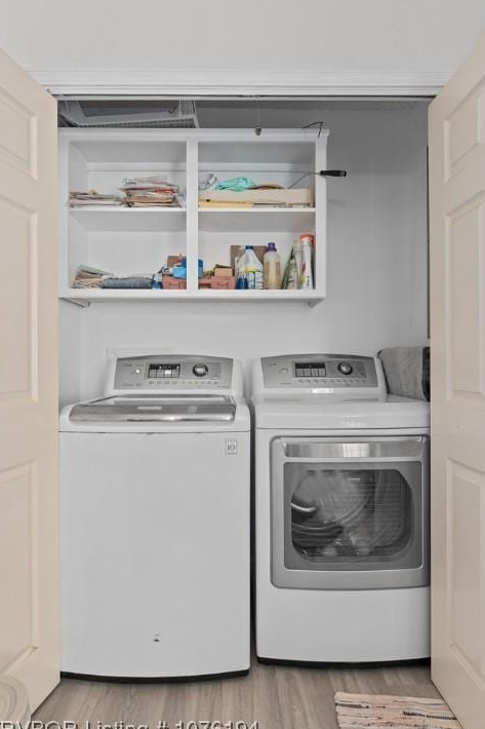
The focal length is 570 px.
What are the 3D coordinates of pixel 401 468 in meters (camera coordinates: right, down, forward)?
(0.56, 0.37, 2.02)

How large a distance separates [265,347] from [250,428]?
2.56 feet

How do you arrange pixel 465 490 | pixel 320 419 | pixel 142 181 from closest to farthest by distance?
pixel 465 490, pixel 320 419, pixel 142 181

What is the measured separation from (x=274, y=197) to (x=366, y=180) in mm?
628

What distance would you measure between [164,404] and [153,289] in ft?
2.08

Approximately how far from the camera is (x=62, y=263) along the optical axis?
2.39 metres

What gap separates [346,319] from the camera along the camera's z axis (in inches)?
111

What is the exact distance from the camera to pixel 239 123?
9.27 feet

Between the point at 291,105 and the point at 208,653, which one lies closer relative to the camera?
the point at 208,653

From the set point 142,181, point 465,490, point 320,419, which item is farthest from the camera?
point 142,181

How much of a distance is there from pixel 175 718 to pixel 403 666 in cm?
84

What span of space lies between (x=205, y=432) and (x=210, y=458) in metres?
0.09

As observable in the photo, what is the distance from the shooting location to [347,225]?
2.81 m

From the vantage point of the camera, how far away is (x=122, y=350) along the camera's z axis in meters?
2.74

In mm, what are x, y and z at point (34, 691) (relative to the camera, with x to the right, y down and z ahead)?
(-642, 1007, 1751)

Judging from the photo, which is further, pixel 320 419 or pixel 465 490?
pixel 320 419

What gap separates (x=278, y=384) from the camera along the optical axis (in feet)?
8.37

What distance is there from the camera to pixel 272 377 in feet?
8.42

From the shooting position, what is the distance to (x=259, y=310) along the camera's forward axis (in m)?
2.78

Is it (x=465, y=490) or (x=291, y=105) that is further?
(x=291, y=105)

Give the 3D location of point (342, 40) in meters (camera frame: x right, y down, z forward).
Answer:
(0.34, -1.09, 1.91)

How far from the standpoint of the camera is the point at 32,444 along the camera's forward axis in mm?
1755

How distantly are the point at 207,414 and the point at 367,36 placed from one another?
1387 mm
